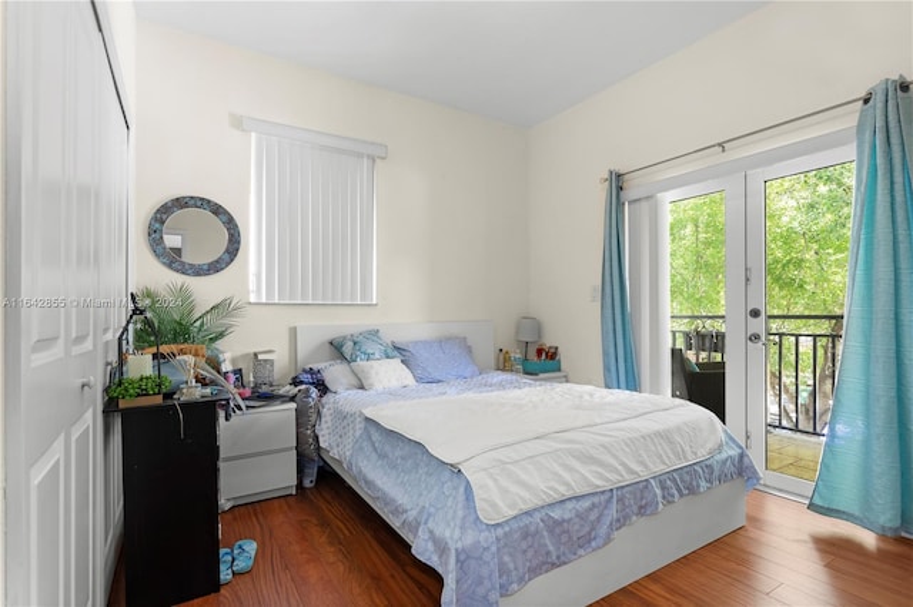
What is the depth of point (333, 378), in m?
3.123
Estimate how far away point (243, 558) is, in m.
2.027
